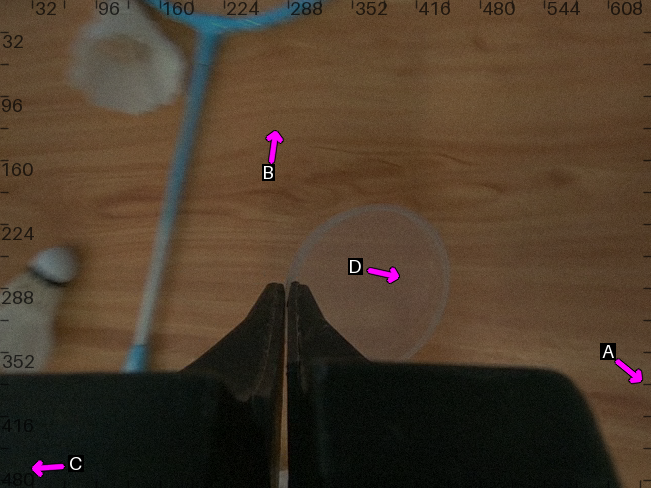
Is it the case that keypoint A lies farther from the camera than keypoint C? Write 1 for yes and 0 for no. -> 1
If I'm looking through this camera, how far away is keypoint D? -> It's about 249 mm away.
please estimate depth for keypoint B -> Its depth is about 265 mm.
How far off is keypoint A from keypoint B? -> They're about 229 mm apart.
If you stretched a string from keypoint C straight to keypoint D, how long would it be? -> I get 228 mm.
